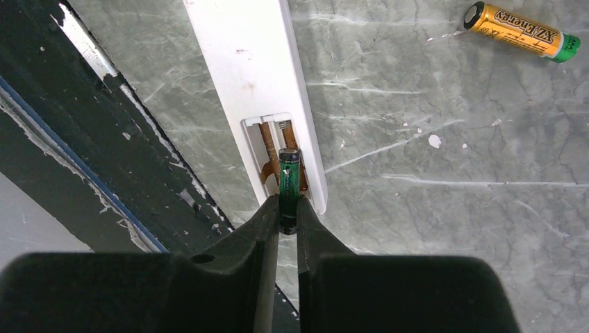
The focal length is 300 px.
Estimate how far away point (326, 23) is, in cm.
12.7
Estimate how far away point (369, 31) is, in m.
0.127
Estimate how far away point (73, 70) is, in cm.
15.0
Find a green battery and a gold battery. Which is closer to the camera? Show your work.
Green battery: at (289, 155), depth ≈ 13.4 cm
Gold battery: at (503, 26), depth ≈ 11.2 cm
Depths: 11.2 < 13.4
Answer: gold battery
